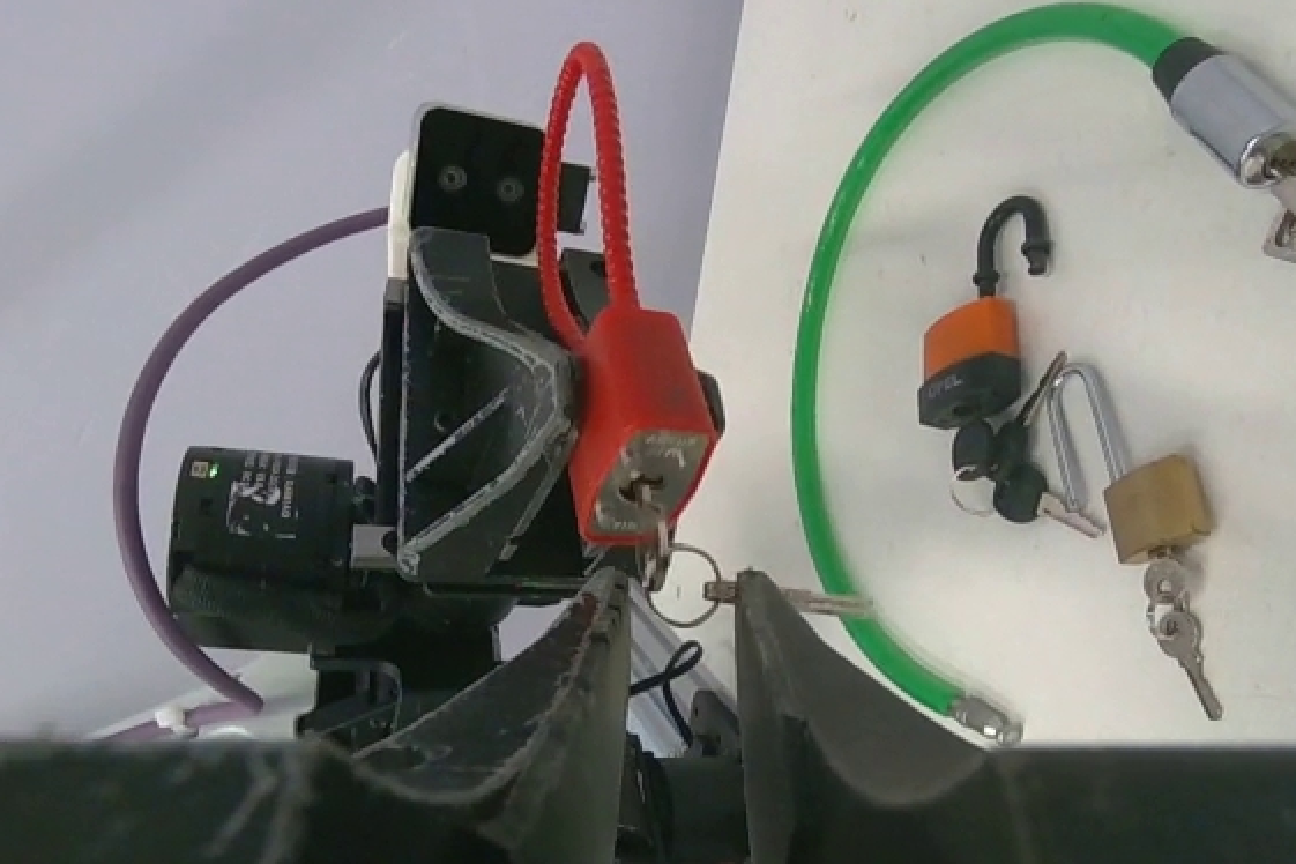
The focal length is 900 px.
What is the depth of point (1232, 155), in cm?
25.1
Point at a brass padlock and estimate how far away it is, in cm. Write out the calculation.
Pixel: (1158, 509)
Edges: (1110, 525), (1201, 491)
Size in the image = √((1201 - 1110)² + (525 - 491)²) = 97 px
Real size ≈ 2.9 cm
Depth = focal length × real size / size in the image = 900 × 2.9 / 97 = 26.9 cm
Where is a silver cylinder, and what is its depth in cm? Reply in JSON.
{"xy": [1234, 112], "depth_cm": 25.1}
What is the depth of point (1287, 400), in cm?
25.1
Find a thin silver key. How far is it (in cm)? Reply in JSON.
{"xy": [1179, 631], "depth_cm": 27.5}
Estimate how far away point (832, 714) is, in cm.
8.7
